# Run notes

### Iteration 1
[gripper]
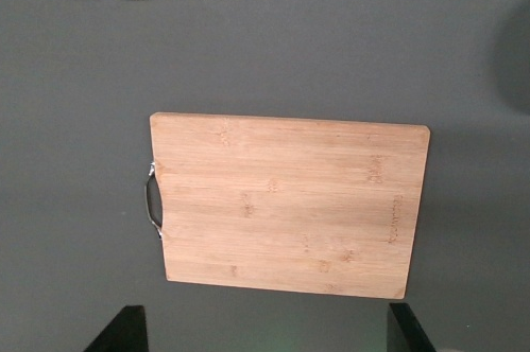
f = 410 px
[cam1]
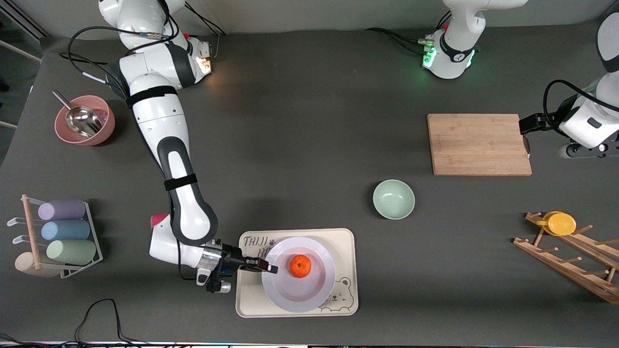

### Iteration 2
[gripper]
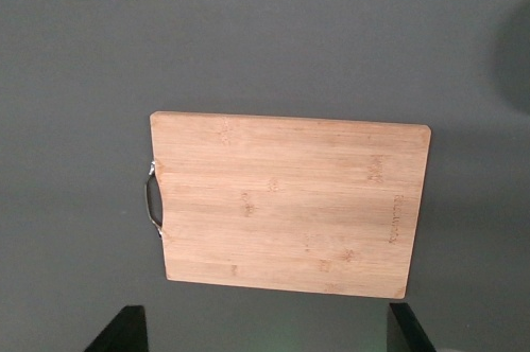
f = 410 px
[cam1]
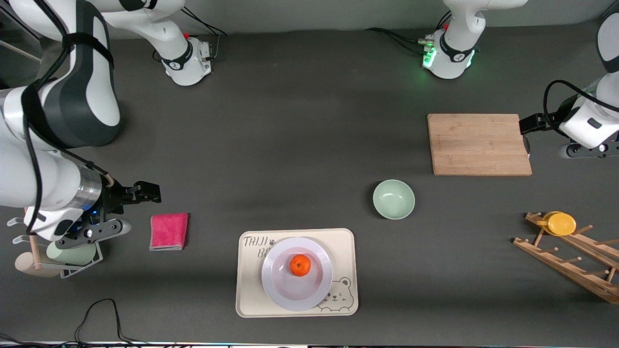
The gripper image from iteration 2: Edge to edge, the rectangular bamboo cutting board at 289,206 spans 328 millimeters.
